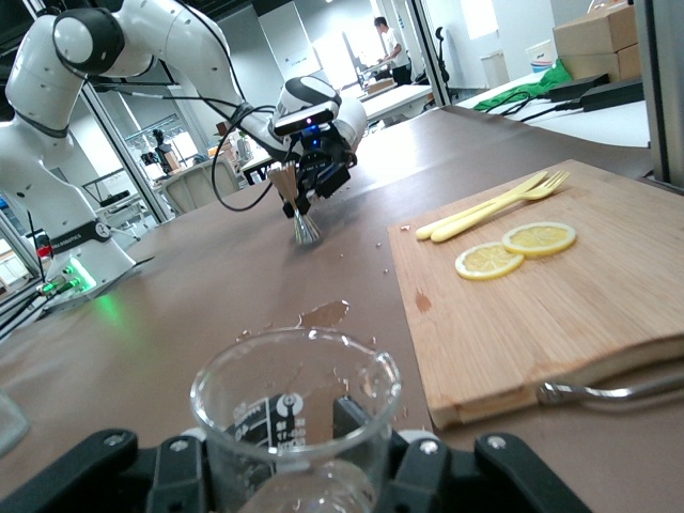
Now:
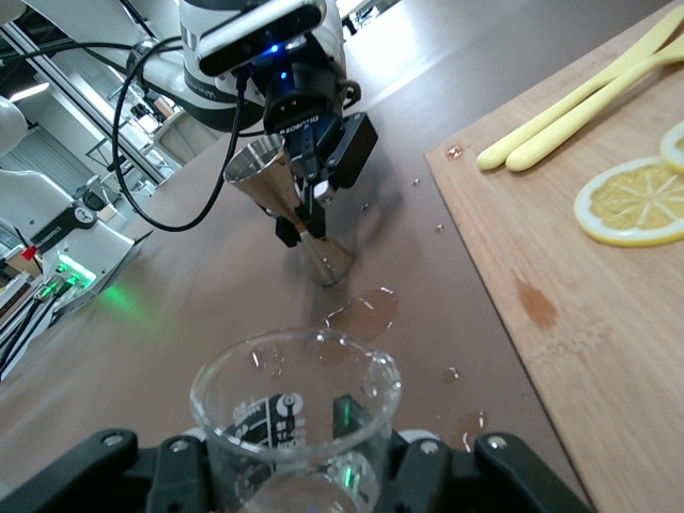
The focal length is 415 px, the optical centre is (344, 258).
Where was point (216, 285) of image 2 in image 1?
[215, 296]
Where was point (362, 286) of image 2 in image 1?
[328, 300]
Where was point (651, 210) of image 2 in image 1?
[488, 264]
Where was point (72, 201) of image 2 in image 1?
[95, 216]
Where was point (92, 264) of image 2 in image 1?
[96, 272]
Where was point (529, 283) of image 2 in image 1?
[422, 293]
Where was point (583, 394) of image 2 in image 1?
[430, 336]
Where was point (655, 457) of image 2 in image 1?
[449, 354]
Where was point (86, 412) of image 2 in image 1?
[86, 372]
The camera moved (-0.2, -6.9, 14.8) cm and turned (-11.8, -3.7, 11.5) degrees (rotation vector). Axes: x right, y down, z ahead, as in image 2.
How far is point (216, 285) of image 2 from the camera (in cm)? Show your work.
Match in image 1: (215, 296)
Lens distortion: small
Corrected for the turn = (215, 296) rotated by (11.8, 3.7, -11.5) degrees = (246, 233)
Shift in y = 233 - 285 = -52 px
Pixels from centre = 233 - 258 = -25 px
Depth = (focal length * move down - pixels from centre * move ahead) / shift = (415 * (-6.9) - (-25) * 14.8) / (-52) = (-2863.5 - (-370)) / (-52) = -2493.5 / (-52) = 48.0 cm
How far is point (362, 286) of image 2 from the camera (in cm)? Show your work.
Match in image 1: (328, 300)
Lens distortion: small
Corrected for the turn = (328, 300) rotated by (11.8, 3.7, -11.5) degrees = (355, 214)
Shift in y = 214 - 286 = -72 px
Pixels from centre = 214 - 258 = -44 px
Depth = (focal length * move down - pixels from centre * move ahead) / shift = (415 * (-6.9) - (-44) * 14.8) / (-72) = (-2863.5 - (-651.2)) / (-72) = -2212.3 / (-72) = 30.7 cm
